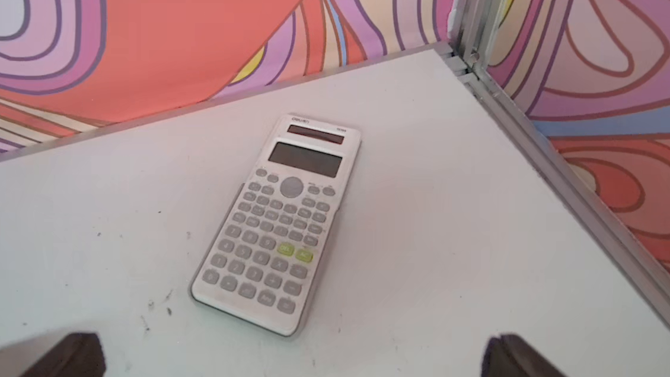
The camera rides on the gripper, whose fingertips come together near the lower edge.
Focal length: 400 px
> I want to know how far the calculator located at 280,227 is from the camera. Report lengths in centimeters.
29.8
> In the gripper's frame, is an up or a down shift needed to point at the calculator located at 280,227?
down
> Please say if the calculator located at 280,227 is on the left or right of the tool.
left
